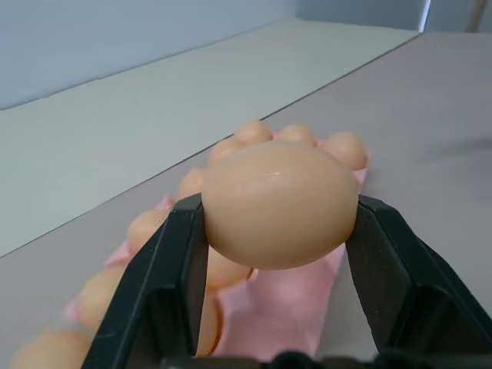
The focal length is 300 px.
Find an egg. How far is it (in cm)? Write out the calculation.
Position in the image: (279, 200)
Opposite edges: (203, 205), (357, 205)
Apparent span = 357 - 203 = 154 px
True span: about 4.4 cm
Distance from the camera = focal length * true span / apparent span = 300 * 4.4 / 154 = 8.6 cm
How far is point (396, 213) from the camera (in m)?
0.079
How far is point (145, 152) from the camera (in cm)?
34.6
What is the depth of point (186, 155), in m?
0.333
